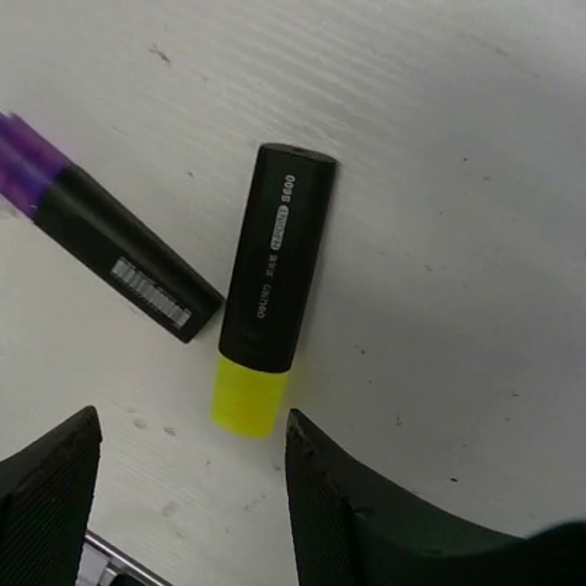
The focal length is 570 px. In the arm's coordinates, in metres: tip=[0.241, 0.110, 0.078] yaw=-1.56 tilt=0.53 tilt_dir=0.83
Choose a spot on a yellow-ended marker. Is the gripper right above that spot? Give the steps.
Yellow-ended marker: at (271, 283)
Going straight down, the gripper lands at: (259, 330)
Offset right in the image ~ 0.003 m
Offset up in the image ~ 0.018 m
Image right, in the arm's axes = (cos(yaw), sin(yaw)) = (cos(-1.56), sin(-1.56)) = (0.011, -1.000)
Image up, in the arm's axes = (-sin(yaw), cos(yaw)) = (1.000, 0.011)
Move = offset right * image right + offset up * image up = 0.003 * (0.011, -1.000) + 0.018 * (1.000, 0.011) = (0.018, -0.003) m
New position = tip + move = (0.241, 0.110) + (0.018, -0.003) = (0.259, 0.107) m
Length of the move = sqrt(0.018**2 + (-0.003)**2) = 0.018 m
Lined up (within 0.02 m)? 0.018 < 0.02, so yes
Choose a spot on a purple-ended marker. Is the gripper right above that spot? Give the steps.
Purple-ended marker: at (92, 240)
Going straight down, the gripper lands at: (259, 330)
Offset right in the image ~ -0.064 m
Offset up in the image ~ 0.023 m
Image right, in the arm's axes = (cos(yaw), sin(yaw)) = (cos(-1.56), sin(-1.56)) = (0.011, -1.000)
Image up, in the arm's axes = (-sin(yaw), cos(yaw)) = (1.000, 0.011)
Move = offset right * image right + offset up * image up = -0.064 * (0.011, -1.000) + 0.023 * (1.000, 0.011) = (0.022, 0.064) m
New position = tip + move = (0.241, 0.110) + (0.022, 0.064) = (0.263, 0.174) m
Length of the move = sqrt(0.022**2 + 0.064**2) = 0.068 m
Lined up (within 0.02 m)? 0.068 >= 0.02, so no
